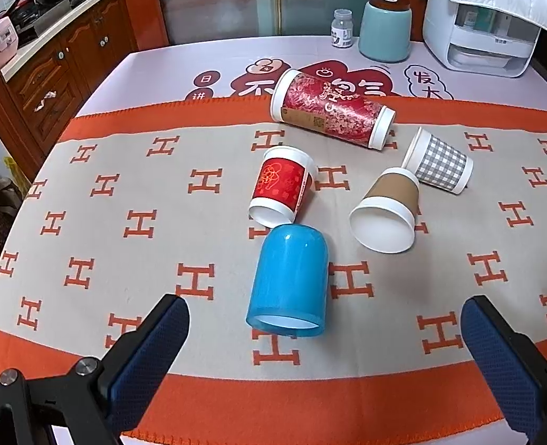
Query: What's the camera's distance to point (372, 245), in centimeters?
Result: 37.0 centimeters
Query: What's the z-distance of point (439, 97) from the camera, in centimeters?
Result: 54.2 centimeters
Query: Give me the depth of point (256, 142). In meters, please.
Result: 0.494 meters
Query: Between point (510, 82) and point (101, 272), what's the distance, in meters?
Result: 0.916 meters
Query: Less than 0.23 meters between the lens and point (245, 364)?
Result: no
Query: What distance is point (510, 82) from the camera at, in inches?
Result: 22.8 inches
